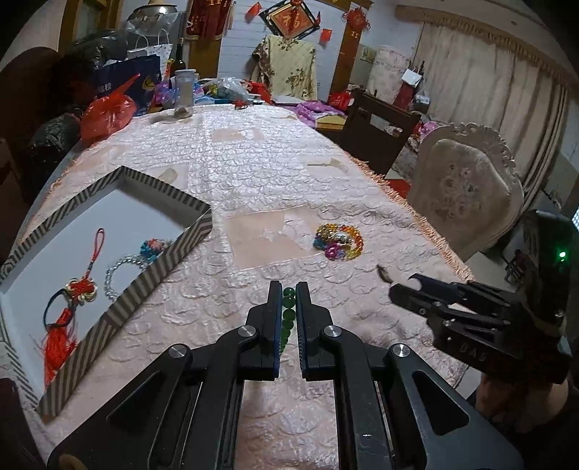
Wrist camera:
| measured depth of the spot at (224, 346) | 70 millimeters |
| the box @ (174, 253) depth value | 224 millimeters |
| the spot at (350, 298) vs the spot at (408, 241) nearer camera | The spot at (350, 298) |
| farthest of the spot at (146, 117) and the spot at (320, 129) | The spot at (320, 129) |
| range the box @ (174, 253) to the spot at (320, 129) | 2014 millimeters |
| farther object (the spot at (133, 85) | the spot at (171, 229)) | The spot at (133, 85) |
